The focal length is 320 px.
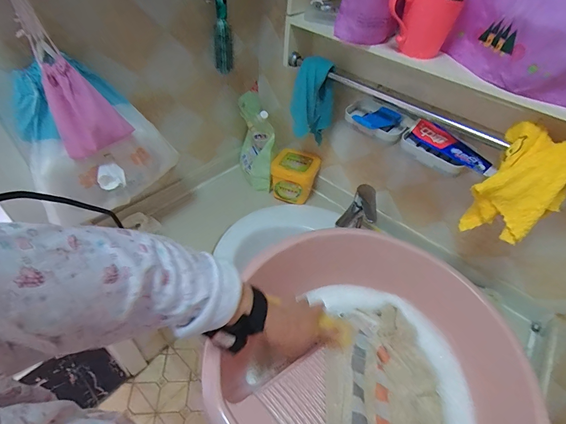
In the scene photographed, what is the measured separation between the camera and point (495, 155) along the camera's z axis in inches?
23.36

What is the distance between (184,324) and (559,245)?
0.698 m

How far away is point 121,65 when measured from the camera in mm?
634

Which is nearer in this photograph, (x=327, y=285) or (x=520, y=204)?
(x=520, y=204)

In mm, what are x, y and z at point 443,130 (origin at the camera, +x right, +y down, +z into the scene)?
(298, -152, 601)

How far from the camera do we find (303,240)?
0.598m

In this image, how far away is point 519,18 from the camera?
0.433 metres

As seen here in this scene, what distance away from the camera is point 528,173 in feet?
1.562

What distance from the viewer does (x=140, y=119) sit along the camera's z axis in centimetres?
62.2

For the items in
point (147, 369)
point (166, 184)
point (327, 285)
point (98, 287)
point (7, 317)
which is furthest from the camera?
point (147, 369)

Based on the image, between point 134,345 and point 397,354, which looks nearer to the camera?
point 397,354

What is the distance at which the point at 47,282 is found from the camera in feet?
0.739

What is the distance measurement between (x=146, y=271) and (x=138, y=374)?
1.188 meters

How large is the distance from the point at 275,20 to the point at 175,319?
72.0 centimetres

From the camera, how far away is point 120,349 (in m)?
1.278

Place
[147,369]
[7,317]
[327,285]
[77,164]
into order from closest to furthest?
[7,317], [77,164], [327,285], [147,369]

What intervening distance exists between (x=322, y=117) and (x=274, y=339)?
0.519m

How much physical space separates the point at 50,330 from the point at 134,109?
477mm

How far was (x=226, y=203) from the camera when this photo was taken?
39.70 inches

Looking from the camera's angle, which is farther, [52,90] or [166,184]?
[166,184]

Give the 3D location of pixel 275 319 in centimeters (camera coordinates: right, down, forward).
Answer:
(-1.0, 14.9, 44.9)

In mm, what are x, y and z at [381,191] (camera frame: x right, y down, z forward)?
(255, -53, 838)

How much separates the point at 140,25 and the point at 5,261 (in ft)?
2.066
